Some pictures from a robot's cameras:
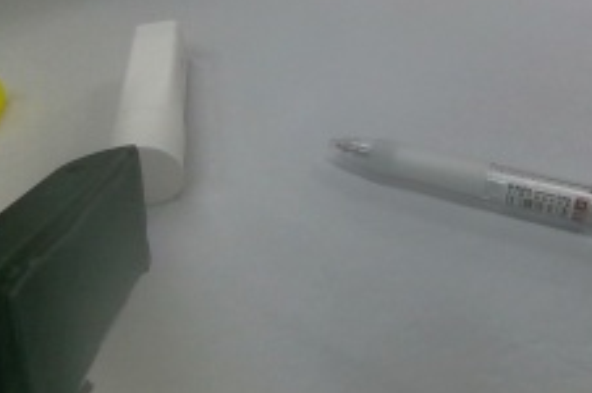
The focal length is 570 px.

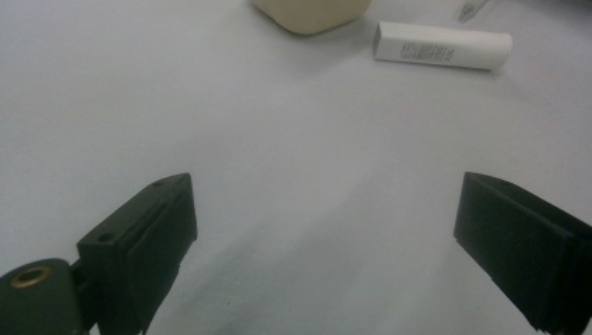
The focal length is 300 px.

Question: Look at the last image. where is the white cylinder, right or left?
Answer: right

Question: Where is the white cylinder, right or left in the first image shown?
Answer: left

